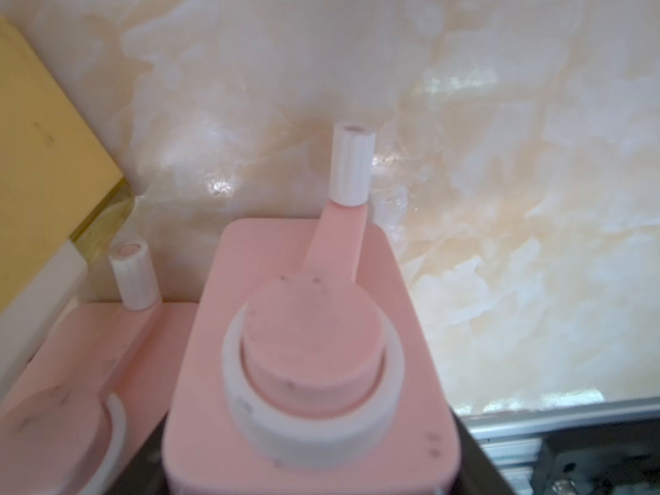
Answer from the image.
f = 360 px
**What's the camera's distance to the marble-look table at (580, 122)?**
4.5 in.

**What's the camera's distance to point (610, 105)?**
4.4 in.

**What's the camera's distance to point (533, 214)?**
5.2 in.

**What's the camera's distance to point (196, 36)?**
3.5 in.

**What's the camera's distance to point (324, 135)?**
4.3 in.

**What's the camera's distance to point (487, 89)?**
4.1 in.

